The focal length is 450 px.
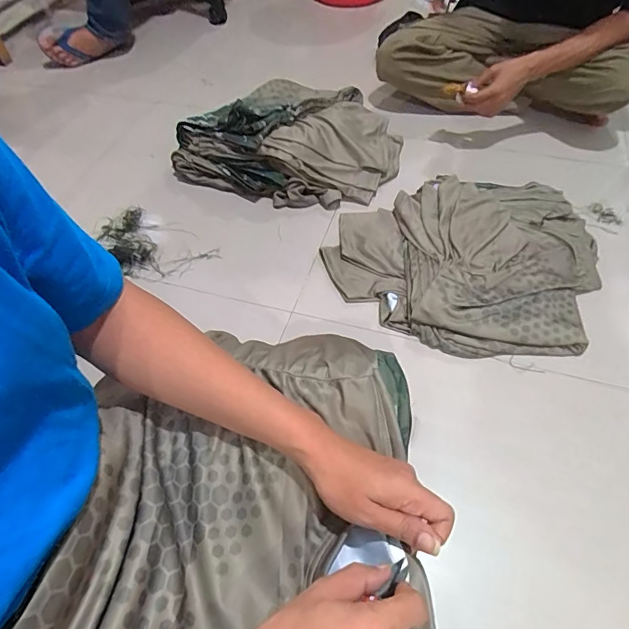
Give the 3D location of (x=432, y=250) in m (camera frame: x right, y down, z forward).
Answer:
(0.211, -0.114, 0.795)

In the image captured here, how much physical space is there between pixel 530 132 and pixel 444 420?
794 millimetres

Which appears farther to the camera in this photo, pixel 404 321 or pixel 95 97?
pixel 95 97

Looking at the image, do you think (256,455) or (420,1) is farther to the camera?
(420,1)

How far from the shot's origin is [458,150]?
3.460 ft

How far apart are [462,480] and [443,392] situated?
0.130m

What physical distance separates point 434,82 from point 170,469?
102.7 cm

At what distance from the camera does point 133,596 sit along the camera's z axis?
35.1 cm

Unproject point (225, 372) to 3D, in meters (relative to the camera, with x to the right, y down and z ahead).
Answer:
(-0.085, 0.056, 0.429)

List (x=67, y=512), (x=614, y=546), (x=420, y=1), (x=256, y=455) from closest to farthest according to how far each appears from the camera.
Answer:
(x=67, y=512)
(x=256, y=455)
(x=614, y=546)
(x=420, y=1)

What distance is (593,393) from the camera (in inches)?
26.20

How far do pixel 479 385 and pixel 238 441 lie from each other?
39.9 cm

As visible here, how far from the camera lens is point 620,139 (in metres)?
1.061

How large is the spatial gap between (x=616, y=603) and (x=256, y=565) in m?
0.421

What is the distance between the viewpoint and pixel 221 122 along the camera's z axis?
36.75 inches

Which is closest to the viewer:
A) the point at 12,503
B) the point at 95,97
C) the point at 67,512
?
the point at 12,503

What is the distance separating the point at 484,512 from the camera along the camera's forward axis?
1.892ft

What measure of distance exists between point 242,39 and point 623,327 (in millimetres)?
1456

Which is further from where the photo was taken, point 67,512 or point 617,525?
point 617,525

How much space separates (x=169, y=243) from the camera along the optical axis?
87.4 cm

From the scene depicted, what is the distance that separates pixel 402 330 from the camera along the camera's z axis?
2.418 feet

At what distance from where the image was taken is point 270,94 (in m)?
1.063

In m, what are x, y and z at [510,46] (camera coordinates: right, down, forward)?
(0.481, -0.657, 1.091)
